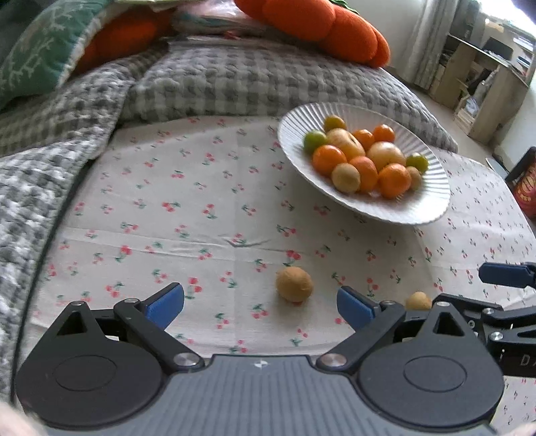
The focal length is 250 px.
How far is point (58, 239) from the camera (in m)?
0.203
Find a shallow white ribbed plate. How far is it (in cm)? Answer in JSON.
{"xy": [423, 206], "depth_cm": 22.1}
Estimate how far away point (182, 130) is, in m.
0.308
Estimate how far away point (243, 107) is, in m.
0.331
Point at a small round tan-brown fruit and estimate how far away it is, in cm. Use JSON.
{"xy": [293, 282], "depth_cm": 18.0}
